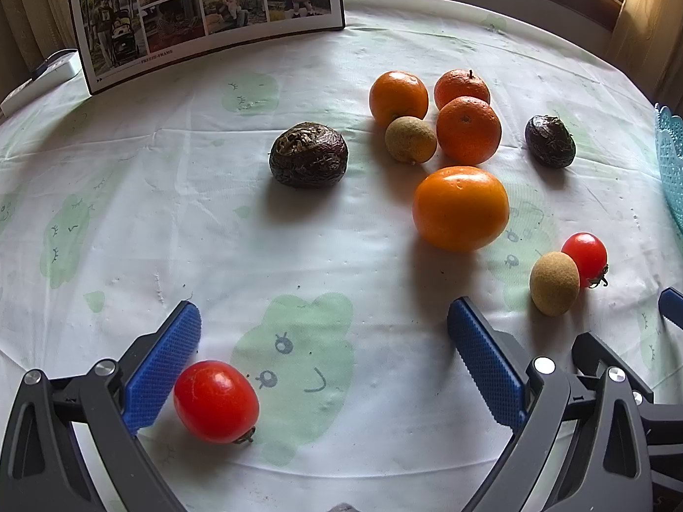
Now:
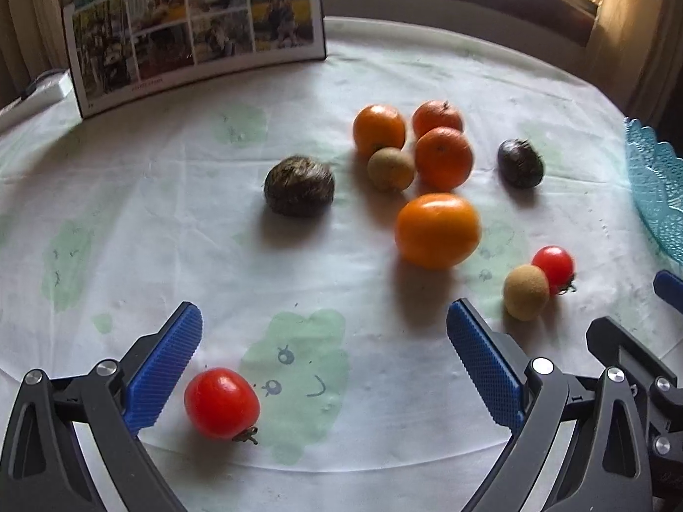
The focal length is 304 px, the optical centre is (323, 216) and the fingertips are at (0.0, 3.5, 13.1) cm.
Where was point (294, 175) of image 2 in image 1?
[301, 142]
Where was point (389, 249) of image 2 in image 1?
[407, 227]
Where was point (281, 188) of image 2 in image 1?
[288, 157]
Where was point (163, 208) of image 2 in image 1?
[164, 180]
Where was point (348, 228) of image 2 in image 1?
[361, 202]
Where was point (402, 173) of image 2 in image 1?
[423, 144]
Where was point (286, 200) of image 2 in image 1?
[292, 170]
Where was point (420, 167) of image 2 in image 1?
[443, 138]
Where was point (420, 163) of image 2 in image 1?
[443, 133]
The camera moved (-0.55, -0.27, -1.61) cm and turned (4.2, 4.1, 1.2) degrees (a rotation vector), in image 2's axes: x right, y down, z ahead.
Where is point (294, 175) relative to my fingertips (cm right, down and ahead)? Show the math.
Same point in image 1: (301, 142)
Lens distortion: small
Without the rotation = (301, 142) rotated by (-4.2, -4.1, -1.2) degrees = (278, 165)
Parallax in x = 278 - 294 = -16 px
Pixels from centre = 278 - 323 = -45 px
Depth = (focal length * move right - pixels from centre * move ahead) / parallax = (304 * (-0.55) - (-45) * (-1.61)) / (-16) = (-167.2 - 72.45) / (-16) = -239.65 / (-16) = 15.0 cm
Right of the camera = (x - centre x) * depth / focal length = (294 - 323) * 15.0 / 304 = -1.4 cm
Down from the camera = (y - centre y) * depth / focal length = (175 - 216) * 15.0 / 304 = -2.0 cm
Offset = (right, down, depth) - fingertips = (-1.4, -2.0, 15.0) - (0.0, 3.5, 13.1) = (-1.4, -5.5, 1.9) cm
Between the fingers? no
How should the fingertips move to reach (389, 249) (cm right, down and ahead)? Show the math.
Same point in image 1: (407, 227)
Lens distortion: small
Without the rotation = (407, 227) rotated by (-4.2, -4.1, -1.2) degrees = (385, 248)
Parallax in x = 385 - 389 = -4 px, too small to triangulate
Depth: about 15.5 cm
Right of the camera = (x - centre x) * depth / focal length = (389 - 323) * 15.5 / 304 = 3.4 cm
Down from the camera = (y - centre y) * depth / focal length = (249 - 216) * 15.5 / 304 = 1.7 cm
Offset = (right, down, depth) - fingertips = (3.4, 1.7, 15.5) - (0.0, 3.5, 13.1) = (3.4, -1.8, 2.4) cm
Between the fingers? no
